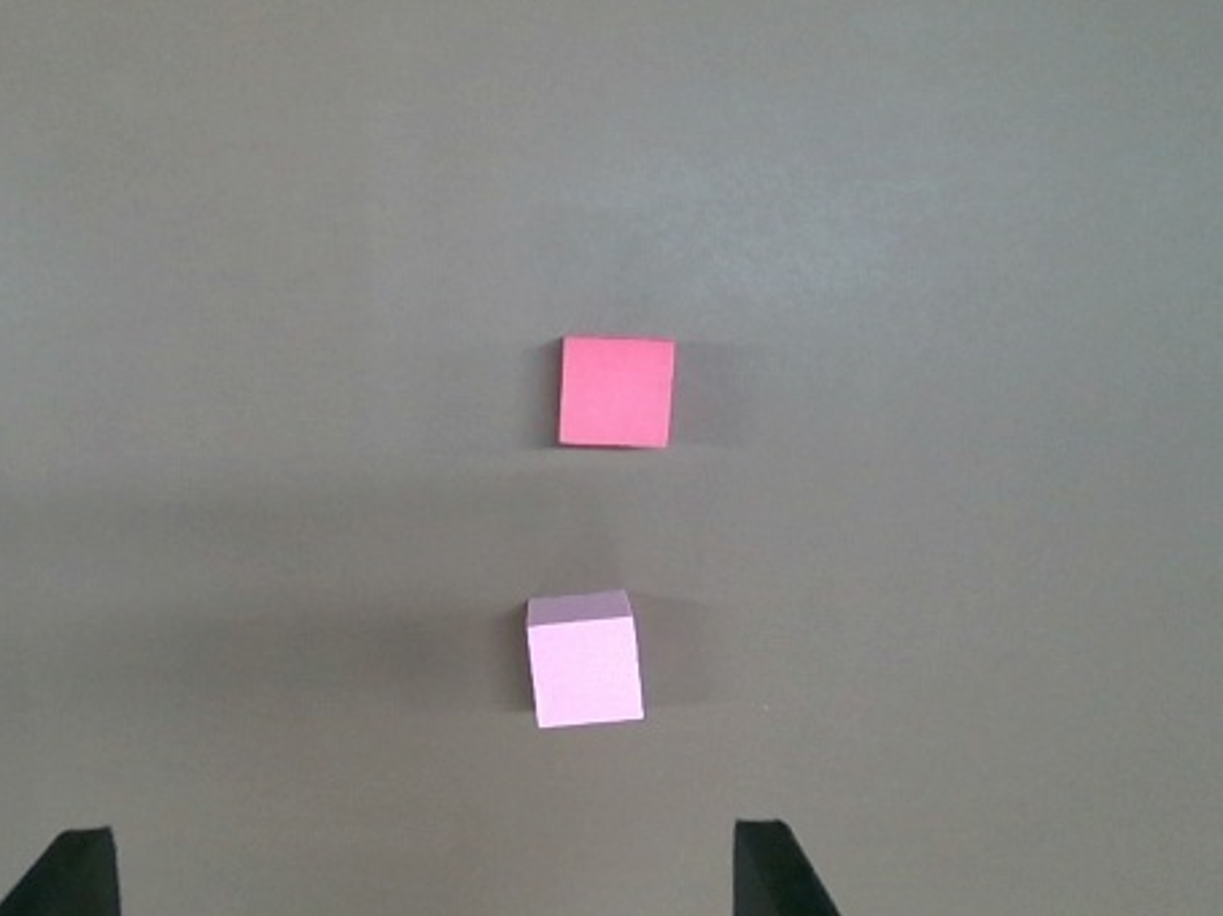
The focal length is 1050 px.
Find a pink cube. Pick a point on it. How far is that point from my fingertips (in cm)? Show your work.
Where the fingertips would meet: pixel (428, 842), depth ~ 16.4 cm
Pink cube: pixel (583, 647), depth ~ 58.8 cm
Ahead = object depth - fingertip depth = 58.8 - 16.4 = 42.4 cm
Right of the fingertips ~ 5.9 cm
Down from the fingertips ~ 4.5 cm
Total distance = sqrt(ahead**2 + right**2 + down**2) = sqrt(42.4**2 + 5.9**2 + 4.5**2) = 43.0 cm
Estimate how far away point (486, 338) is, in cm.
63.0
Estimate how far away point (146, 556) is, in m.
0.660
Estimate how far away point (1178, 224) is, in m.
0.595
